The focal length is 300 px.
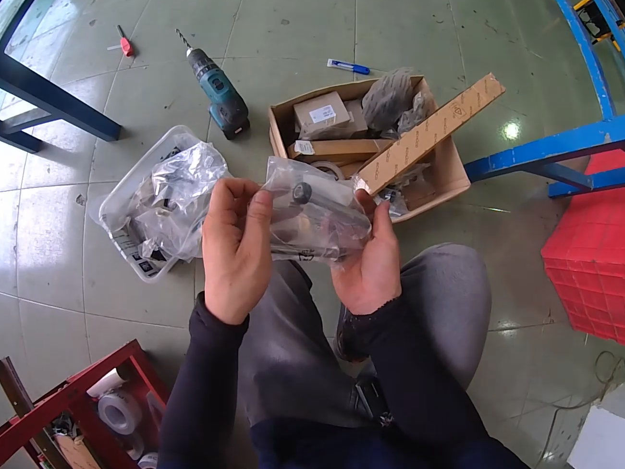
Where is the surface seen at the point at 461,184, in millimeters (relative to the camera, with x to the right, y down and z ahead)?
(349, -123, 633)

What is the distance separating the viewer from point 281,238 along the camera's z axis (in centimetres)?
31.2

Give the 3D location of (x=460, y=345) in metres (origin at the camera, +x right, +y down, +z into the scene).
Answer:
(0.184, 0.137, 0.317)

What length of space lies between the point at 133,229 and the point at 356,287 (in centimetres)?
66.6

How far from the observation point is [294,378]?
39.3 cm

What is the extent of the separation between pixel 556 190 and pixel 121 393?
1.595 metres

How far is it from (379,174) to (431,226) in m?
0.319

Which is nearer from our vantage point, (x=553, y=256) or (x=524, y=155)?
(x=524, y=155)

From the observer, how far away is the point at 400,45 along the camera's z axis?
846 mm

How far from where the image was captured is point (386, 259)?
12.39 inches

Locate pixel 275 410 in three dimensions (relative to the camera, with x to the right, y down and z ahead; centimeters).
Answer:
(-5.9, 26.3, 38.7)

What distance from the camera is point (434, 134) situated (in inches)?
23.65

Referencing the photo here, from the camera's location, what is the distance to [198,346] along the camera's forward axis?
0.852 feet

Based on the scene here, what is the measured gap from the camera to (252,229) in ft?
0.856

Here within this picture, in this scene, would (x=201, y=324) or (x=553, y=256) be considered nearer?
(x=201, y=324)

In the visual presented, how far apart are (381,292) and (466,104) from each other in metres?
0.535

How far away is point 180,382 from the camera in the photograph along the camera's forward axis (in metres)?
0.274

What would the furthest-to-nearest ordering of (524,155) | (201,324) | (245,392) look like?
(524,155), (245,392), (201,324)

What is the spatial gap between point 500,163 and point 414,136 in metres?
0.265

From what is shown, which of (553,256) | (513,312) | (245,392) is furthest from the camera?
(513,312)

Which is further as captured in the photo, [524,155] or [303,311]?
[524,155]

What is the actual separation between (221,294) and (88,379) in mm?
469

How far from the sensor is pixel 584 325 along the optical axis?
757 mm
